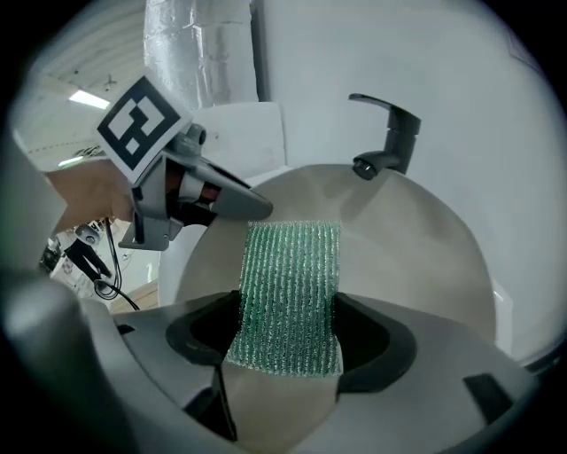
Operator: Say the depth of point (202, 192). (Unit: centimeters) A rough figure will do.
Robot: 10
Operator: Say the depth of the green scrubber at pixel (292, 275). (Unit: centimeters) A rough figure will do.
Robot: 9
Operator: Distance of point (266, 226) relative to the green scrubber at pixel (292, 275) (centimeters)? A rough figure will do.
Robot: 4
Operator: For this image, determine the depth of point (266, 226). (Unit: centimeters) A rough figure will do.
Robot: 11
Operator: What distance separates point (274, 203) from the camera (centimeters)? A rough figure will do.
Robot: 17
